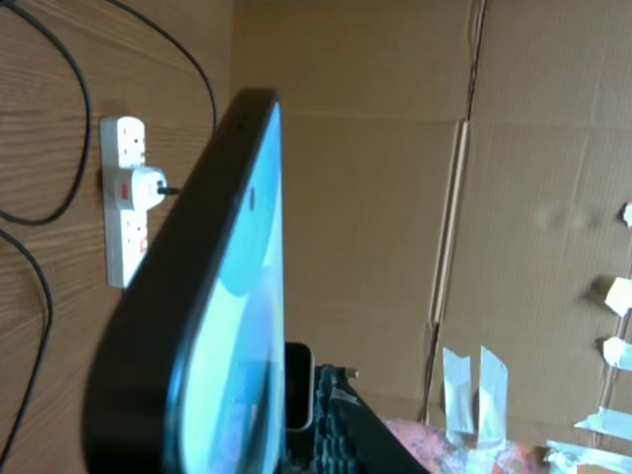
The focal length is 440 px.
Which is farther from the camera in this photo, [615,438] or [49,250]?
[615,438]

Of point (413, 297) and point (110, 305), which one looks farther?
point (413, 297)

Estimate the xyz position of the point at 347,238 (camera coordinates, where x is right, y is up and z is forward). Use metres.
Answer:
(0.060, -0.003, 0.868)

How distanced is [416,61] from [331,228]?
1.112ft

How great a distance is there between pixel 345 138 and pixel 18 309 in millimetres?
619

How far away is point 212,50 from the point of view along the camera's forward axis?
29.78 inches

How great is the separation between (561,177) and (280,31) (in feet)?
1.86

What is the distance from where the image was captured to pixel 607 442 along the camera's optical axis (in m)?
0.85

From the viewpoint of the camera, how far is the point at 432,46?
79.8cm

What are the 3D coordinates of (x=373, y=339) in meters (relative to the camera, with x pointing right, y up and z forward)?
(0.112, -0.205, 0.892)

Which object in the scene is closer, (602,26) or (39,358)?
(39,358)

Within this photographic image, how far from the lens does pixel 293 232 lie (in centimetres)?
88.5

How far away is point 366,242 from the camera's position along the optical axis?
0.86 m

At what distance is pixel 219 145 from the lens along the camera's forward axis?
0.06 metres

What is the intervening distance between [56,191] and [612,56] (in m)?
0.85

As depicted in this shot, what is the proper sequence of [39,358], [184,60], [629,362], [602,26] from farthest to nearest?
[629,362] → [602,26] → [184,60] → [39,358]

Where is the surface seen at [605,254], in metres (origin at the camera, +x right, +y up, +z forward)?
(0.494, -0.030, 0.801)

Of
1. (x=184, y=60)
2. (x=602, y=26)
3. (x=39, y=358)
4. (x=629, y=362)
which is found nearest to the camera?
(x=39, y=358)

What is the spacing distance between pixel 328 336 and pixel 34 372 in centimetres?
58.8

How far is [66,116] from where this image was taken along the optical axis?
0.42m

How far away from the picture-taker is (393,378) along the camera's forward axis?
35.35 inches

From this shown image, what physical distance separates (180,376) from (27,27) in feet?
1.50

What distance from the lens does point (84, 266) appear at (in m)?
0.47
